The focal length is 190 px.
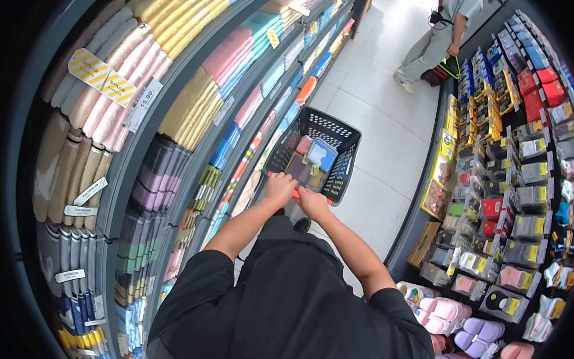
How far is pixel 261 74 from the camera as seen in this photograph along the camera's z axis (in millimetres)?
595

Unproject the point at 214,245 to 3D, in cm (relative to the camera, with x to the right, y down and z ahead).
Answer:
(-15.3, 13.6, 36.2)

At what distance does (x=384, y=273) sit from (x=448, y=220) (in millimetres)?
1282

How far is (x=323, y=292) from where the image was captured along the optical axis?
0.288 meters

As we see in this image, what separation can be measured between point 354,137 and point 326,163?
0.366 metres

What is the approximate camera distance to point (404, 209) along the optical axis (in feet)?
5.129

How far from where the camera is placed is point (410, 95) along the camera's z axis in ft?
5.825

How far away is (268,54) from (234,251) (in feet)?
2.038

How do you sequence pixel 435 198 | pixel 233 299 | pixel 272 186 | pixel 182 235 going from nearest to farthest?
1. pixel 233 299
2. pixel 272 186
3. pixel 182 235
4. pixel 435 198

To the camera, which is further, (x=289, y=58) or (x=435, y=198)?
(x=435, y=198)

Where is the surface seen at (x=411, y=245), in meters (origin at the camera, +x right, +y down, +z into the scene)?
(1.119, 0.593, 1.381)

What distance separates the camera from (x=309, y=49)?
951 millimetres

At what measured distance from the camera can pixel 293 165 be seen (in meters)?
1.445

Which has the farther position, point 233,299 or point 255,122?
point 255,122

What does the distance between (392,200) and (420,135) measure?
2.982 feet

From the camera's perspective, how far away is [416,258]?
48.54 inches

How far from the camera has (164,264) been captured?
54.0 cm

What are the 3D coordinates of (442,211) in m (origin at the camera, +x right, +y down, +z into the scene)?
(1.512, 0.307, 1.386)

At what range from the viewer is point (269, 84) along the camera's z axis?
81.4 cm

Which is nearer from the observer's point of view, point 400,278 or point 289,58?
point 289,58

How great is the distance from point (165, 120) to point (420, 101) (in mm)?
2544

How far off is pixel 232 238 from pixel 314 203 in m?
0.275

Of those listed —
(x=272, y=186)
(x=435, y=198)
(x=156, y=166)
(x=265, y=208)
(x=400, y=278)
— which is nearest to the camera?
(x=156, y=166)
